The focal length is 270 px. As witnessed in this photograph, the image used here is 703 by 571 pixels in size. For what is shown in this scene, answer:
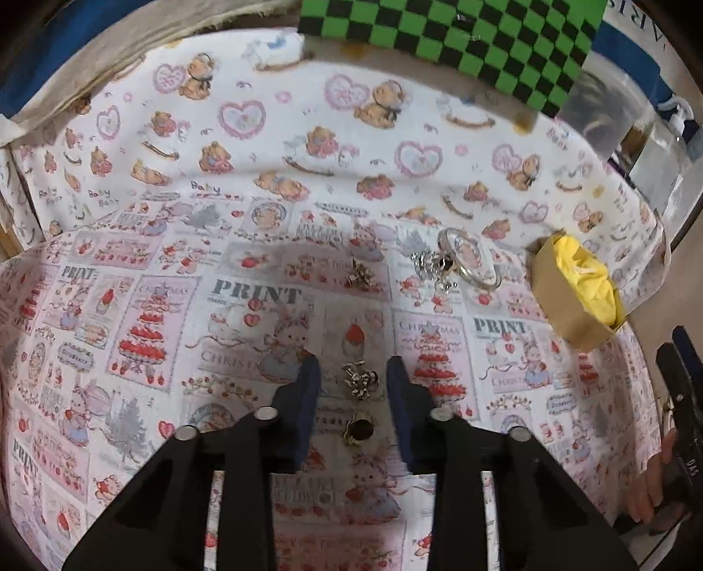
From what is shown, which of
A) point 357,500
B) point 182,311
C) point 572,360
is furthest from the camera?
point 572,360

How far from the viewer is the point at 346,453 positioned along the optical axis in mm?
113

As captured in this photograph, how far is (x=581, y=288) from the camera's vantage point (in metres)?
0.217

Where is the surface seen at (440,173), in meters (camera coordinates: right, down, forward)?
(0.070, -0.093, 0.186)

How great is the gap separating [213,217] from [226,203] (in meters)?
0.020

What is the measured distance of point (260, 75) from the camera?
0.124 meters

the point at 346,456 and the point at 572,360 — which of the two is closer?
the point at 346,456

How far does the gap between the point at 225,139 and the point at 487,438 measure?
22.9cm

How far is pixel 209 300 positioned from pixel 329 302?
2.83 inches

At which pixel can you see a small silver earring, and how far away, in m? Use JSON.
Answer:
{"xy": [360, 381], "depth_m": 0.137}

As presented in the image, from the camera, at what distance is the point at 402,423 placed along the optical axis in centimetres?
8.0

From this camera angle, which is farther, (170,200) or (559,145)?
(170,200)

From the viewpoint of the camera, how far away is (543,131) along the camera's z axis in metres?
0.142

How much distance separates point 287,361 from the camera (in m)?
0.133

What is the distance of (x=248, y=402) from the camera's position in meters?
0.117

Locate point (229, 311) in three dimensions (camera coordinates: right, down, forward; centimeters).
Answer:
(-6.8, 1.0, 14.2)

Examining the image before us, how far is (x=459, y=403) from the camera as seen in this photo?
0.460 ft

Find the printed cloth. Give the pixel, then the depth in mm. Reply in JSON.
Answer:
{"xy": [132, 307], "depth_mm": 132}

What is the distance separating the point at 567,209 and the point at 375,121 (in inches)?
8.39
